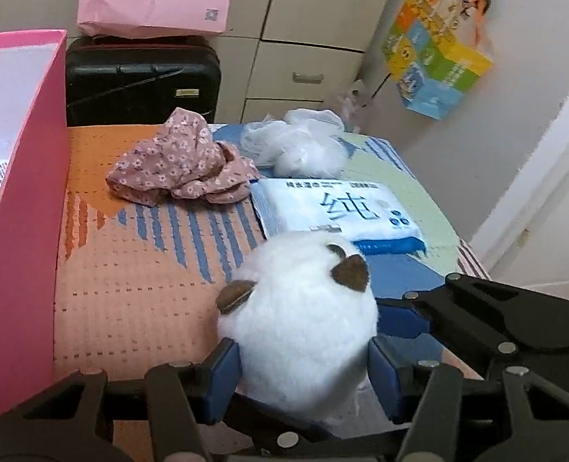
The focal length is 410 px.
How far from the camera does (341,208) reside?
30.5cm

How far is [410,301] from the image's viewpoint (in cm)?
18.7

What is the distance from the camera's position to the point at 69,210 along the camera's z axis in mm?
259

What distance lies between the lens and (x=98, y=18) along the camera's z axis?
2.216 feet

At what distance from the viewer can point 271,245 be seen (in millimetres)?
168

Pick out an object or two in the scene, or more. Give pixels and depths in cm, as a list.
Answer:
- patterned cloth-covered worktop (144, 285): 23.5 cm
- round white fluffy plush toy (302, 318): 14.4 cm

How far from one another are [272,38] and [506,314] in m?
1.039

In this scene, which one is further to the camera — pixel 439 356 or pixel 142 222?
pixel 142 222

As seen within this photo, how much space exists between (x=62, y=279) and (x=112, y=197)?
0.262 feet

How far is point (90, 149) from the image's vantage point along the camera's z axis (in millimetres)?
308

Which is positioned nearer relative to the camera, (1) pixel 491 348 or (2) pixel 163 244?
(1) pixel 491 348

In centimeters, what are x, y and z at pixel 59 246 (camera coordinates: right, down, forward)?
(-14.7, 0.8, 23.7)

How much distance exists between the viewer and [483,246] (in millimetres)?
859

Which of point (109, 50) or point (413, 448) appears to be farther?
point (109, 50)

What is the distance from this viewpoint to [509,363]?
0.426 ft

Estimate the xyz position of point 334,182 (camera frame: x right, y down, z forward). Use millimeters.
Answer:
(41, -40, 331)

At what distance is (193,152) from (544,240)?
923 mm

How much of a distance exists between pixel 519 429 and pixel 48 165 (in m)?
0.238
